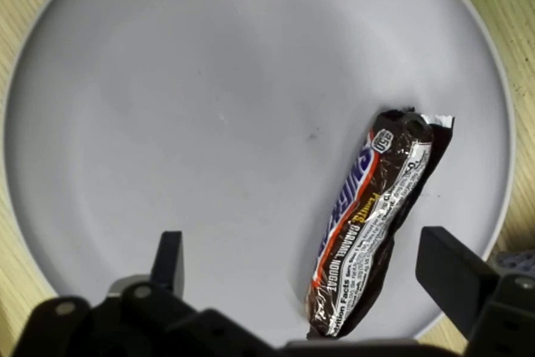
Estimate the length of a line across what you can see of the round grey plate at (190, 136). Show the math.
True size ≈ 26.6 cm
Opposite edges: (5, 165), (513, 165)
Apparent size = 513 - 5 = 508 px
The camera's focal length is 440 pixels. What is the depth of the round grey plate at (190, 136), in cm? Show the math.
Distance from the camera = focal length * true size / apparent size = 440 * 26.6 / 508 = 23.0 cm
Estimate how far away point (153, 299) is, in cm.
10.8
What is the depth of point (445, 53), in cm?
20.8
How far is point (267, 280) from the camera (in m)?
0.262
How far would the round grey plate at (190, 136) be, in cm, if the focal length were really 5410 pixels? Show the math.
Distance from the camera = focal length * true size / apparent size = 5410 * 26.6 / 508 = 283.3 cm
